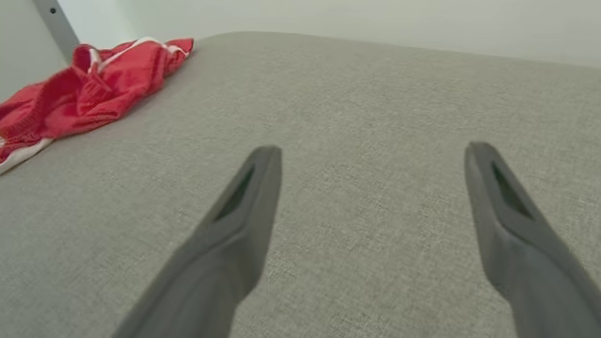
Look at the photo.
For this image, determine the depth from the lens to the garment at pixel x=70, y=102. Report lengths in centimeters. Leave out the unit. 47.0
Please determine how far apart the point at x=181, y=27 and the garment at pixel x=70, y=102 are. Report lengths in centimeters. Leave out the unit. 59.8
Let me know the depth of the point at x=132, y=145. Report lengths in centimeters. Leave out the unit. 41.1
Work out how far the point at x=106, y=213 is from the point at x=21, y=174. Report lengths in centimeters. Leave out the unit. 14.1
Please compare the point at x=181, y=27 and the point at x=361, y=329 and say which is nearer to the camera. point at x=361, y=329
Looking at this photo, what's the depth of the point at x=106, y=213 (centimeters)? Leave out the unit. 34.3
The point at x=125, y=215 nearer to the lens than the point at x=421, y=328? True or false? False
